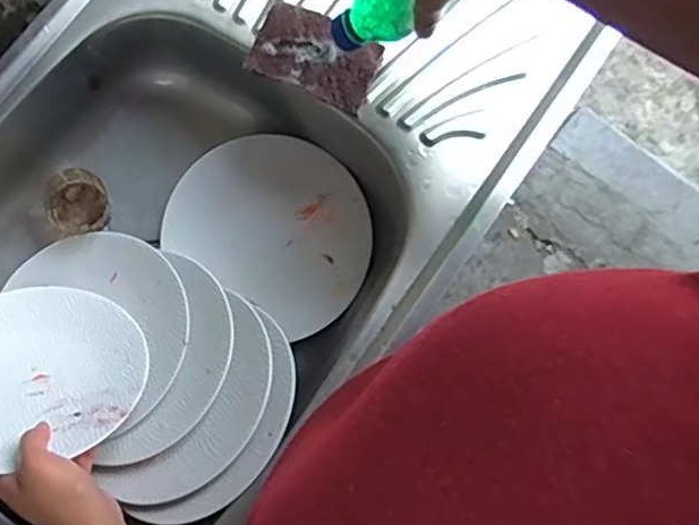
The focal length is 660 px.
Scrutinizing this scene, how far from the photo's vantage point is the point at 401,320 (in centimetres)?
54.1

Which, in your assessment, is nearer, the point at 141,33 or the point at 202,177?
the point at 141,33

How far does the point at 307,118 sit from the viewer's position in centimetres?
64.2

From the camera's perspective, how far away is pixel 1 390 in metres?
0.524

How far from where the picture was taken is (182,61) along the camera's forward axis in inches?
24.17

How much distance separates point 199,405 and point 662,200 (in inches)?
58.97

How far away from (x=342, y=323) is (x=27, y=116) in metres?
0.381

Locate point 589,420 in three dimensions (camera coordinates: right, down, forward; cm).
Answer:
(7.5, 5.1, 23.4)

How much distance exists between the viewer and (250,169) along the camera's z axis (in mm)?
661

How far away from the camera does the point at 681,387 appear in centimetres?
23.0

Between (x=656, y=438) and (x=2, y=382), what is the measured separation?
1.645 feet

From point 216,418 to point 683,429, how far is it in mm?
392

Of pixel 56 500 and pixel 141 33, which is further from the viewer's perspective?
pixel 141 33

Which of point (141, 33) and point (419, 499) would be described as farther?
point (141, 33)

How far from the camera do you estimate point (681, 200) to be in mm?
1740

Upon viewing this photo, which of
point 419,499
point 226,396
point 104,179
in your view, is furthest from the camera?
point 104,179

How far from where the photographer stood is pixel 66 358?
1.836ft

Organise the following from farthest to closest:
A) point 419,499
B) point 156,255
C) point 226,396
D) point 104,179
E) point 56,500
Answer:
point 104,179
point 156,255
point 226,396
point 56,500
point 419,499

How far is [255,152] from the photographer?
0.660 metres

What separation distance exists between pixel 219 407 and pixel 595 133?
144.7cm

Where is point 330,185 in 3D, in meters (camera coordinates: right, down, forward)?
(-0.024, -0.075, 0.652)

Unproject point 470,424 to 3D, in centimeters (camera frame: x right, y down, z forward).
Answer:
(4.1, 5.8, 25.1)

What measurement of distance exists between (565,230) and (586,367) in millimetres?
1358
